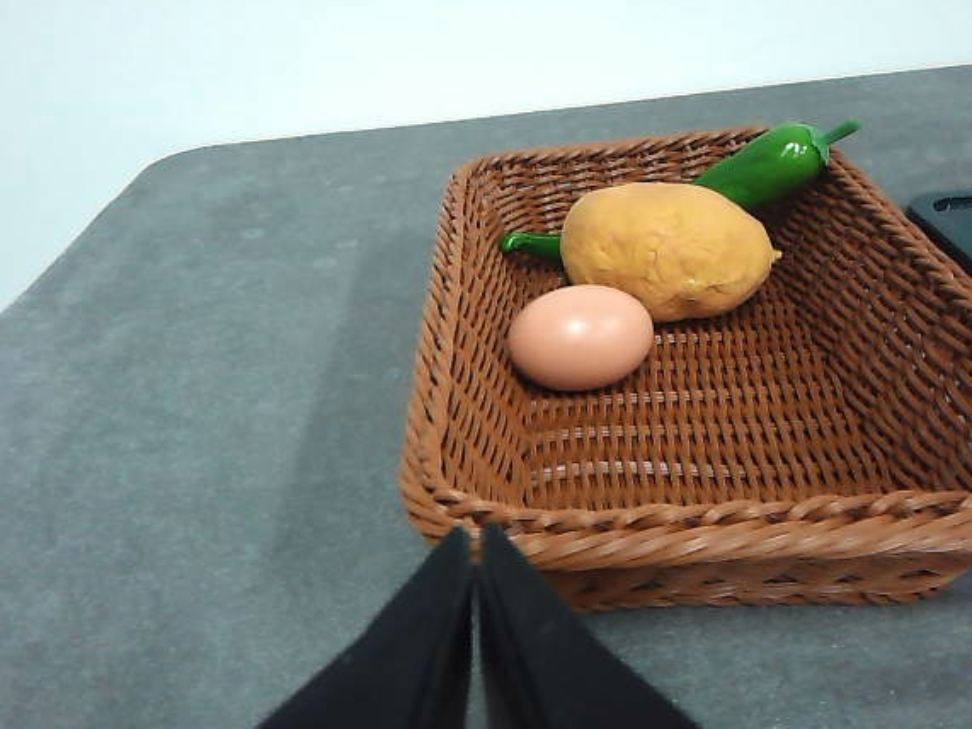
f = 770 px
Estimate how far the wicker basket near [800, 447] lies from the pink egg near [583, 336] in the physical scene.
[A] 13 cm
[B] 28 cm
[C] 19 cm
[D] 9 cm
D
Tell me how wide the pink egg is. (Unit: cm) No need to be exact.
6 cm
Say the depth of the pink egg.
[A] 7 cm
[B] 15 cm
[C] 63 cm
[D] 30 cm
D
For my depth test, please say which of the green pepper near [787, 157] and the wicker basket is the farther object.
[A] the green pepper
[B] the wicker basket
A
